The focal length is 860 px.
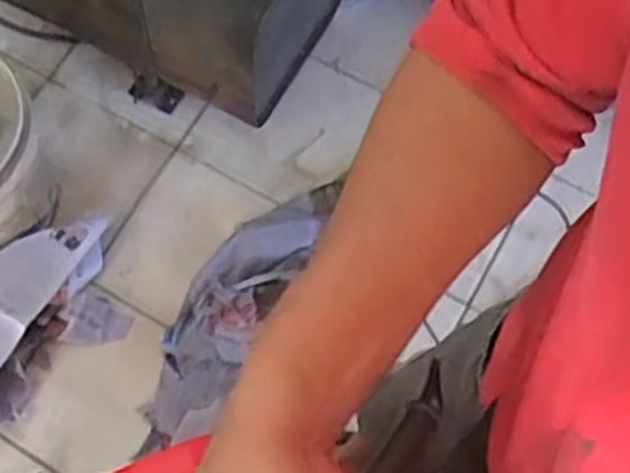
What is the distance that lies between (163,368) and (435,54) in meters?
1.08

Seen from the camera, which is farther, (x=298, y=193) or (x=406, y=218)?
(x=298, y=193)

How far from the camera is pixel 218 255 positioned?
147.3cm

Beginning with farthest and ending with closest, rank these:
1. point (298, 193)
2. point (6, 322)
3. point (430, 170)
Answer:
point (298, 193) > point (6, 322) > point (430, 170)

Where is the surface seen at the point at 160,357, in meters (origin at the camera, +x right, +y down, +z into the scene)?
(-0.261, 0.205, 1.429)

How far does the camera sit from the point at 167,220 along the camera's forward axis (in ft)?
4.93

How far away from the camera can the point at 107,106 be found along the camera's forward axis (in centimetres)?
157.9

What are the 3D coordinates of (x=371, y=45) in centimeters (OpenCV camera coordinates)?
(10.9, -37.6, 170.2)

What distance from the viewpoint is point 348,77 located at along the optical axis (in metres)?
1.69

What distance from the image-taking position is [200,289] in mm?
1458

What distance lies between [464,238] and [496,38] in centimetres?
9.2

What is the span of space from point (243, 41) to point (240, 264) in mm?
376

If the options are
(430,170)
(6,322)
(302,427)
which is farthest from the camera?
(6,322)

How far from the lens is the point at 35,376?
1375 mm

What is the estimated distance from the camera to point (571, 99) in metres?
0.40

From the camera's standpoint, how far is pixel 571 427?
38.4cm

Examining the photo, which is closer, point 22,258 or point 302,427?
point 302,427

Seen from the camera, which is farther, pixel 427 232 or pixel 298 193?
pixel 298 193

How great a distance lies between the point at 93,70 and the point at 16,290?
18.79 inches

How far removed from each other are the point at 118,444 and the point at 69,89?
0.67 meters

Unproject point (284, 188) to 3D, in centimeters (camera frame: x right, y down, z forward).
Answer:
(-5.6, -8.7, 155.1)

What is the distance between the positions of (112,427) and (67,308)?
0.697 ft

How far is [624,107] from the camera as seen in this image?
1.131ft
